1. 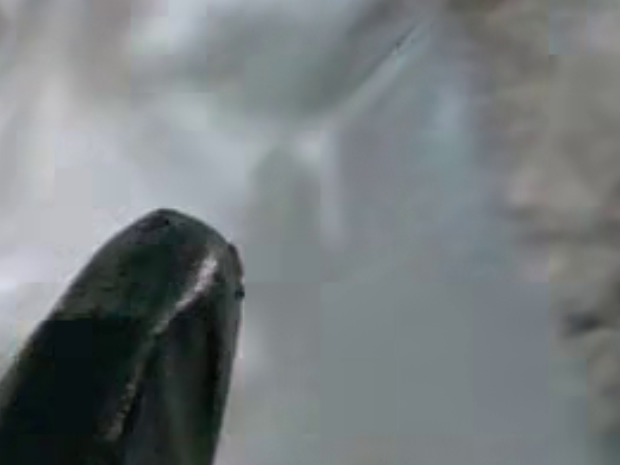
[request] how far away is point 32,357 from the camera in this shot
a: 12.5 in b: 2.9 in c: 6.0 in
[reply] b
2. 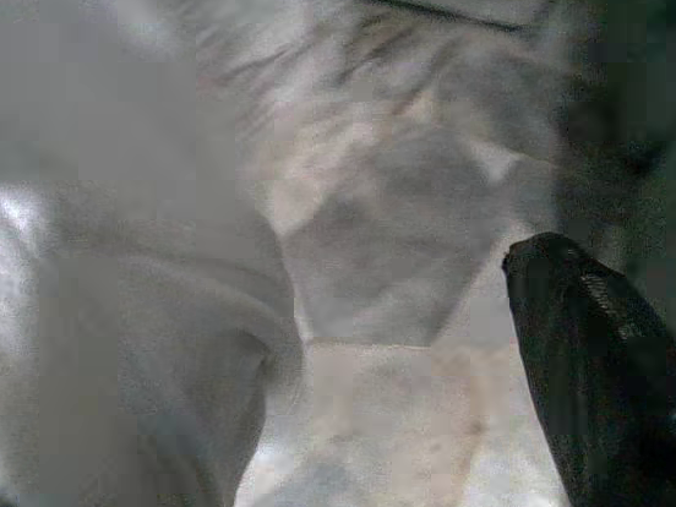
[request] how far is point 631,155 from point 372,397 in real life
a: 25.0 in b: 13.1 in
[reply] a
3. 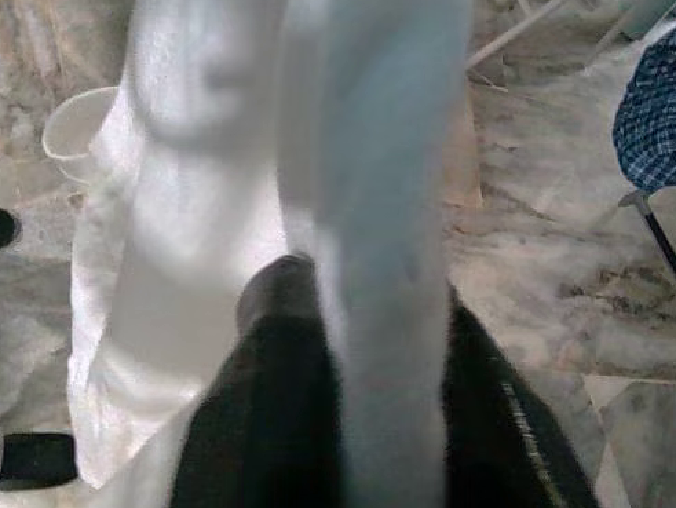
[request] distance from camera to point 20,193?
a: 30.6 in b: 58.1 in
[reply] a
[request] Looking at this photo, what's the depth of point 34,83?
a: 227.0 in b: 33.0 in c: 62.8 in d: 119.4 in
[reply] b
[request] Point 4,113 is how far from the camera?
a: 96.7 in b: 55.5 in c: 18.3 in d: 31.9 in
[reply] d
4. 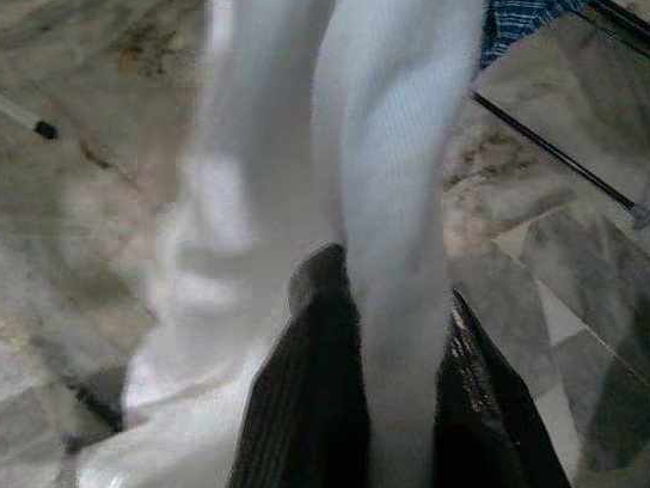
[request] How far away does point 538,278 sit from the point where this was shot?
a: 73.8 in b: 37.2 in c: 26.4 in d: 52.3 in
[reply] b
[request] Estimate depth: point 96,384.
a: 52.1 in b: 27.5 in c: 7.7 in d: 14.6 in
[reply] b
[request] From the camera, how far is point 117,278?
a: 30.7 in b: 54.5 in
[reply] a
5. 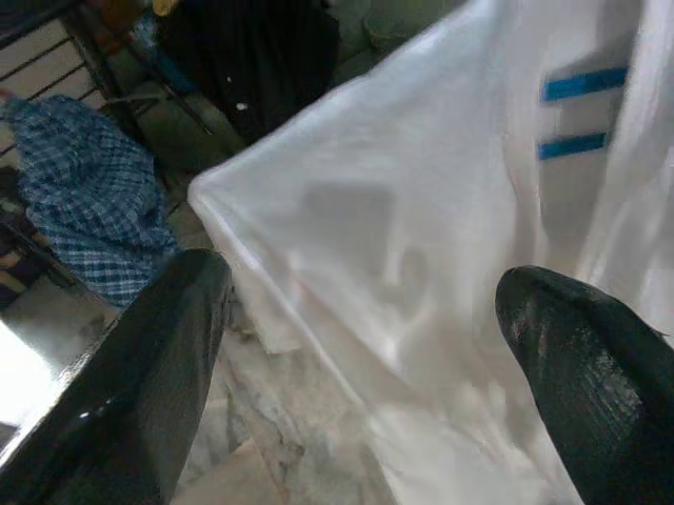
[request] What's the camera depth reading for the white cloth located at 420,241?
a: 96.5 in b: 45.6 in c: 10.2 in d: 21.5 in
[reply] c
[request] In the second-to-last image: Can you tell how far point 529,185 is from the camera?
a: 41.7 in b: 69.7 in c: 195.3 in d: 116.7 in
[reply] a
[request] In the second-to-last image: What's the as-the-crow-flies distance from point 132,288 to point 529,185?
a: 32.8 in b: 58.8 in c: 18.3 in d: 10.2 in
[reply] a
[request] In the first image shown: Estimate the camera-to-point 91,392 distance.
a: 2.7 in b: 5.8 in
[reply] a
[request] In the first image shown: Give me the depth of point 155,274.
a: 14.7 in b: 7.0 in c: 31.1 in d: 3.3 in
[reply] d
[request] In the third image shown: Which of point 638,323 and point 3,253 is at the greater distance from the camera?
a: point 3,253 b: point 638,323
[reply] b
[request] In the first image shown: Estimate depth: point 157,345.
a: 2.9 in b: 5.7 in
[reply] a
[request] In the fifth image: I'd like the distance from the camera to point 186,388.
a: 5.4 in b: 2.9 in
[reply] b
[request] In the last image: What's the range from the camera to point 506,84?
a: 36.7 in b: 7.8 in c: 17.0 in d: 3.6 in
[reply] b
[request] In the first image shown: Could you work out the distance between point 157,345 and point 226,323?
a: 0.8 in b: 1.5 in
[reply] a
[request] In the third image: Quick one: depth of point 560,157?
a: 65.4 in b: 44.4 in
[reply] b
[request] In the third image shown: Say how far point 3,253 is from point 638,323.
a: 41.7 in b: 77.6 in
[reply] a
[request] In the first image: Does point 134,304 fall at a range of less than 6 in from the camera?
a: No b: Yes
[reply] b
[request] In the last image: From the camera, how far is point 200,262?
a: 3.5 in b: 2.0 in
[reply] a
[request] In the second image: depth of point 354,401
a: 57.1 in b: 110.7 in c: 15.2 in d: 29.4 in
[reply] d
